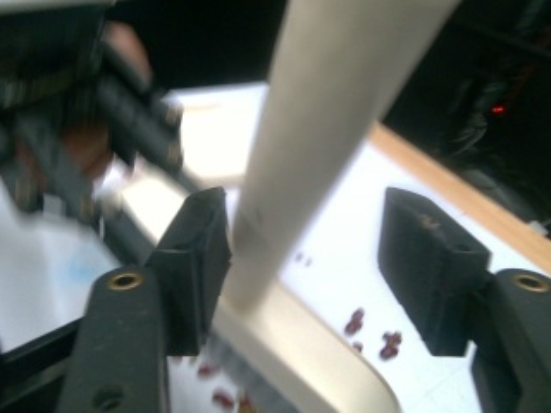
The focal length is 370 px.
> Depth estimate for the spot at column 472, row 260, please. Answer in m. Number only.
0.073
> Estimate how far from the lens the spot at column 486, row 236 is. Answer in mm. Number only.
419
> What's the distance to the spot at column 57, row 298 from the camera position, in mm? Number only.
280
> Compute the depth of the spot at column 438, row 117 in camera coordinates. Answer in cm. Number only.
154.3
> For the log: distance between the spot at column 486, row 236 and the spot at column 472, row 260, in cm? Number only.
39.9
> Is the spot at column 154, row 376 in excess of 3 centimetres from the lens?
yes
